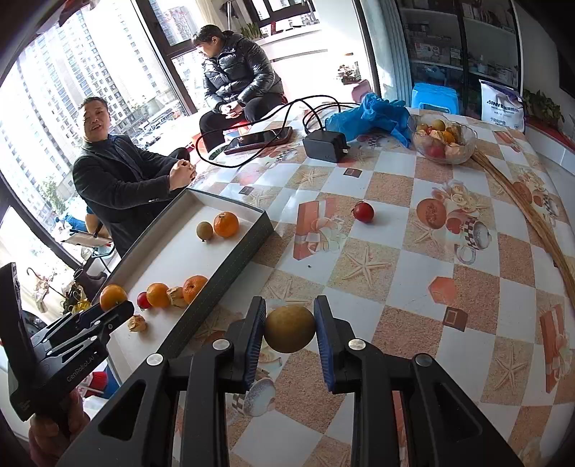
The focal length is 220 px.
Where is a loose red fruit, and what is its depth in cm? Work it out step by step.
Location: (364, 211)
Opposite edges: (353, 207), (373, 217)
Apparent span = √((373 - 353)² + (217 - 207)²) = 22 px
Actual span ≈ 2.6 cm
Distance from the camera = focal length · actual span / apparent span = 220 · 2.6 / 22 = 26.0 cm
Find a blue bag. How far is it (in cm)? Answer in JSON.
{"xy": [374, 115], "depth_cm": 31.0}
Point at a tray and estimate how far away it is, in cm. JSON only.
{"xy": [169, 259], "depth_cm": 31.3}
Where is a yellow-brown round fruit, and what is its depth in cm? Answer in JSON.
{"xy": [289, 329], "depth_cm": 10.2}
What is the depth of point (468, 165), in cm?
25.9
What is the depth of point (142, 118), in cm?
203.4
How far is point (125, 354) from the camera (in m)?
0.225
